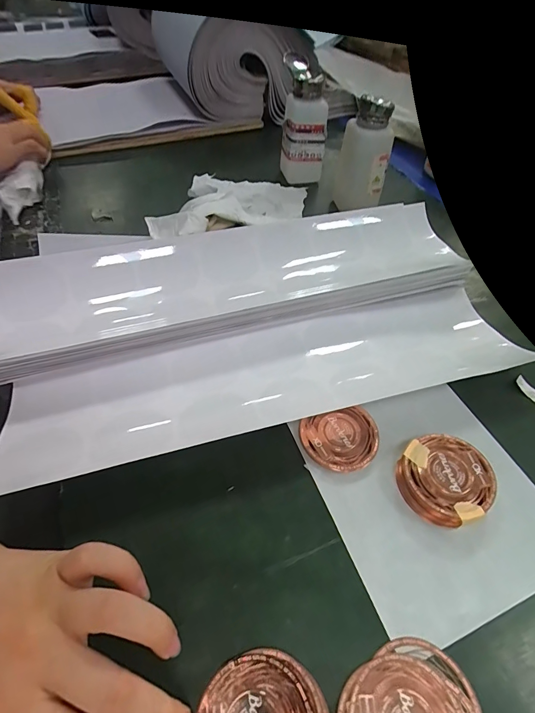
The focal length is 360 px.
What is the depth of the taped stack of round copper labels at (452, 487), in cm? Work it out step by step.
Edge pixels: (395, 481), (496, 481)
Physical size ≈ 7.3 cm
Size in the image = 496 - 395 = 101 px
Depth = focal length · physical size / size in the image = 360 · 7.3 / 101 = 26.0 cm
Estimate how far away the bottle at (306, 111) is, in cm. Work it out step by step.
Edge pixels: (302, 57), (297, 186)
Physical size ≈ 18.1 cm
Size in the image = √((302 - 297)² + (186 - 57)²) = 129 px
Depth = focal length · physical size / size in the image = 360 · 18.1 / 129 = 50.5 cm
